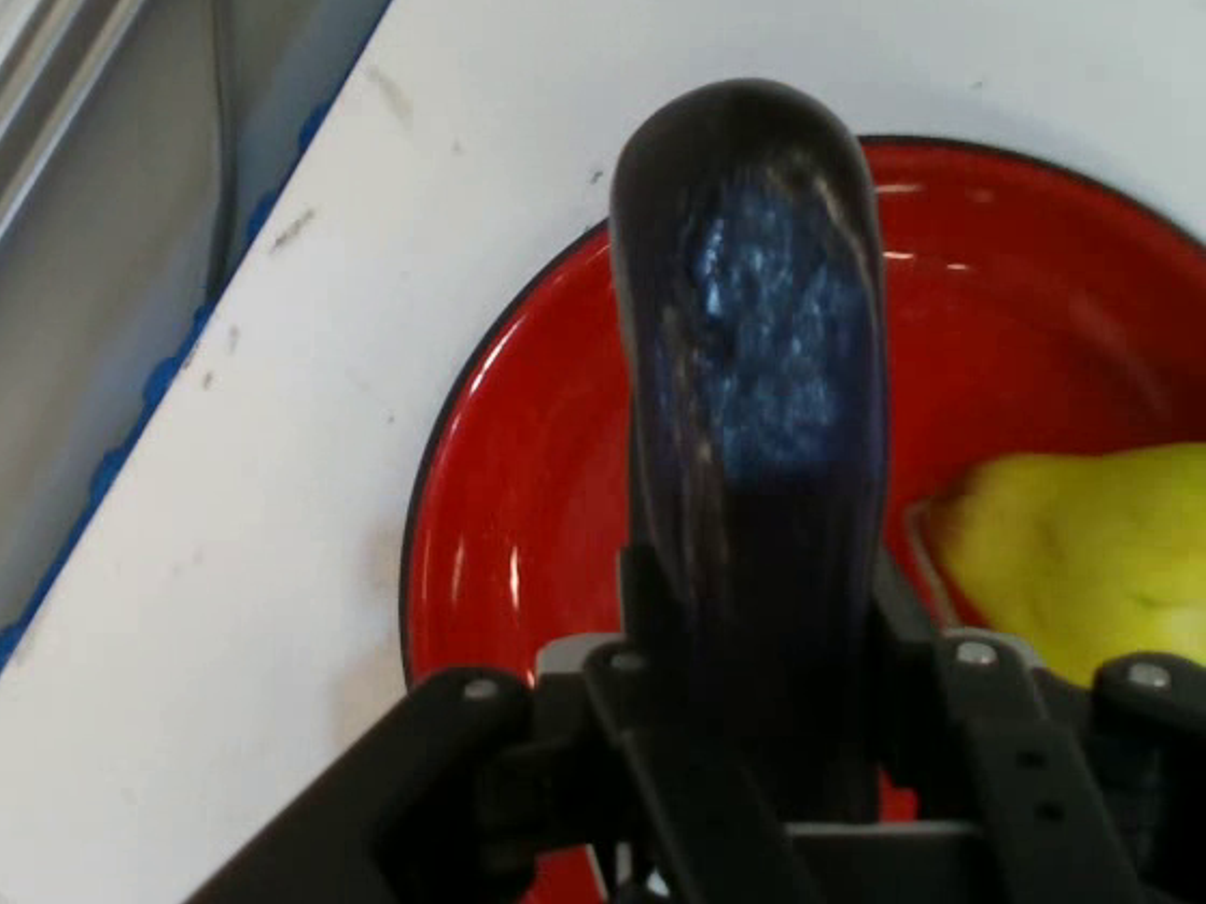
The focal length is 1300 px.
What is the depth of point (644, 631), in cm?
14.9
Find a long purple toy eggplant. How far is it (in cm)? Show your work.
Position in the image: (744, 199)
Edge pixels: (634, 460), (886, 443)
Apparent size = √((886 - 634)² + (460 - 443)²) = 253 px
True size ≈ 2.9 cm
Distance from the camera = focal length × true size / apparent size = 1300 × 2.9 / 253 = 14.9 cm
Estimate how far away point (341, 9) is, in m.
0.66
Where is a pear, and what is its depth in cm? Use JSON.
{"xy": [1073, 552], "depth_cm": 30.2}
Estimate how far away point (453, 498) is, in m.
0.37
